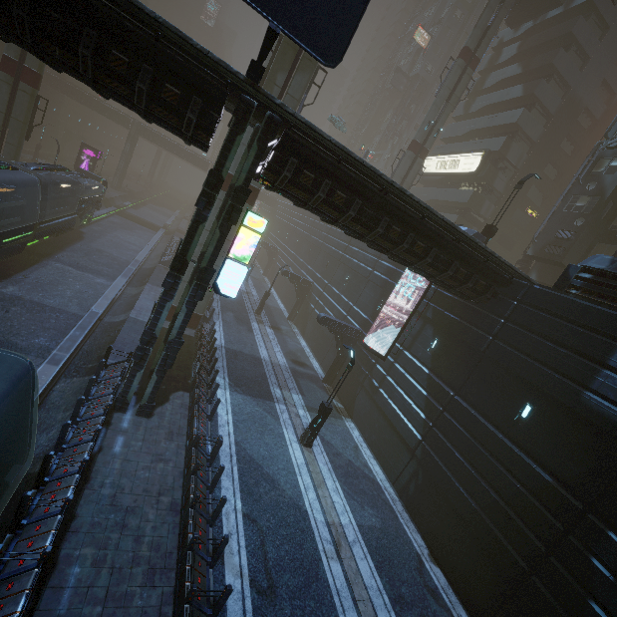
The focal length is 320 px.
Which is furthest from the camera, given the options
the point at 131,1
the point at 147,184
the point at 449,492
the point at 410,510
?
the point at 147,184

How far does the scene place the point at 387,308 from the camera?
860 inches

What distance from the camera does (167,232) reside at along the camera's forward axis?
49968mm

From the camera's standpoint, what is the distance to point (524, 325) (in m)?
13.6

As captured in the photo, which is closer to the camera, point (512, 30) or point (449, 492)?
point (449, 492)

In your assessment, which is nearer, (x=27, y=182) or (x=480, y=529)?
(x=480, y=529)

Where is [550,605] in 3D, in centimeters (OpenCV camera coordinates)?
(748, 919, 979)

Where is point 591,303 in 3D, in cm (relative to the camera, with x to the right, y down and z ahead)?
(1074, -18, 1217)

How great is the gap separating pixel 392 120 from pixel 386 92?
47.2ft

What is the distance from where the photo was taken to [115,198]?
50.3 m

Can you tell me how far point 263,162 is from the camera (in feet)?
36.7

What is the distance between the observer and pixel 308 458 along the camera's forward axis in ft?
50.1

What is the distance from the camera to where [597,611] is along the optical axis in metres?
8.95

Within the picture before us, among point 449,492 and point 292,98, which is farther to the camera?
point 292,98

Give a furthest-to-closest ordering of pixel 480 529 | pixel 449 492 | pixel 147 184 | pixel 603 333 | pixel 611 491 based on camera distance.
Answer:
1. pixel 147 184
2. pixel 449 492
3. pixel 480 529
4. pixel 603 333
5. pixel 611 491

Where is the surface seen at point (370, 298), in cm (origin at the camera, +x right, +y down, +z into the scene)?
(471, -75, 2441)

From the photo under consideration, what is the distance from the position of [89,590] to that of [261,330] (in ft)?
69.7

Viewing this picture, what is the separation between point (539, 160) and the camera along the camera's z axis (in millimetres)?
36138

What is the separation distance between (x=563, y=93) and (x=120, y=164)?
2471 inches

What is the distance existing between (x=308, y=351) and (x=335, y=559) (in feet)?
61.1

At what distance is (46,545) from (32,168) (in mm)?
21351

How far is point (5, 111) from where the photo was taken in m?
23.0

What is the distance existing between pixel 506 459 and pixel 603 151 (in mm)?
26071
